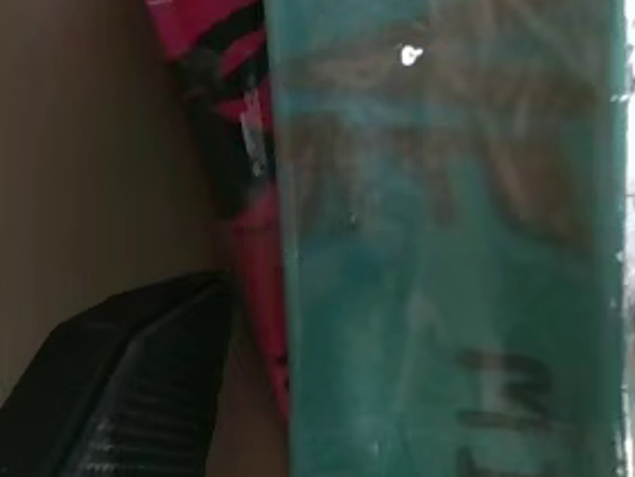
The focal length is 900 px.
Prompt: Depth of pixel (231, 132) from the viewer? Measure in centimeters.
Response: 9.1 cm

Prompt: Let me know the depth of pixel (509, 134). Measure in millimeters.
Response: 61 mm

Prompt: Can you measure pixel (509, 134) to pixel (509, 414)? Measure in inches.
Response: 0.8 in

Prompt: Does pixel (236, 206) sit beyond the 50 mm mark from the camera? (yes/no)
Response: yes

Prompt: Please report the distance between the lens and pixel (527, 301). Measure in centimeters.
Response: 6.1 cm

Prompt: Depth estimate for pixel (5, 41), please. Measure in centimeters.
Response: 8.6 cm

